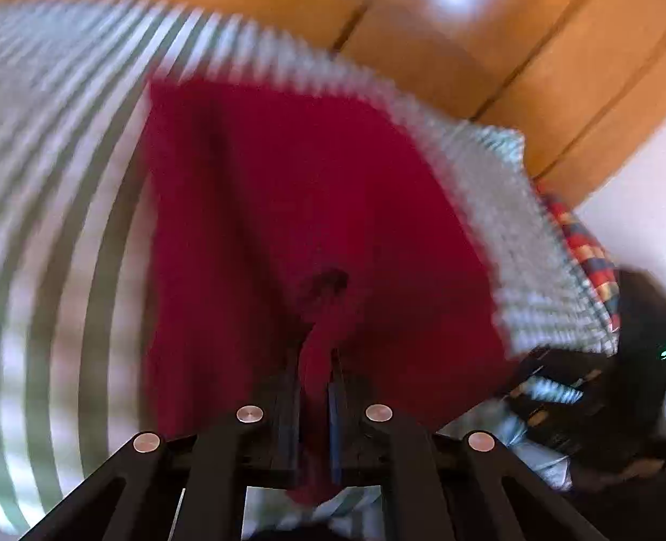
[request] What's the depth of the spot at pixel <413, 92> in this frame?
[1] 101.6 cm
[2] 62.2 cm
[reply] [2] 62.2 cm
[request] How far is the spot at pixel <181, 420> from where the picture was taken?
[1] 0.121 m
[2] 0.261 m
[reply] [1] 0.121 m
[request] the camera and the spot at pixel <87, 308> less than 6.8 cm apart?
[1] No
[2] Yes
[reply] [1] No
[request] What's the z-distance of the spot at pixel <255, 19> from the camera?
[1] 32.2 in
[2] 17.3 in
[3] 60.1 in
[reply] [2] 17.3 in
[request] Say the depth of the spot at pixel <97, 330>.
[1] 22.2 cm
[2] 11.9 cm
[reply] [2] 11.9 cm
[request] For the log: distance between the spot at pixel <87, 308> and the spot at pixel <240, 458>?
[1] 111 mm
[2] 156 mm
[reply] [1] 111 mm
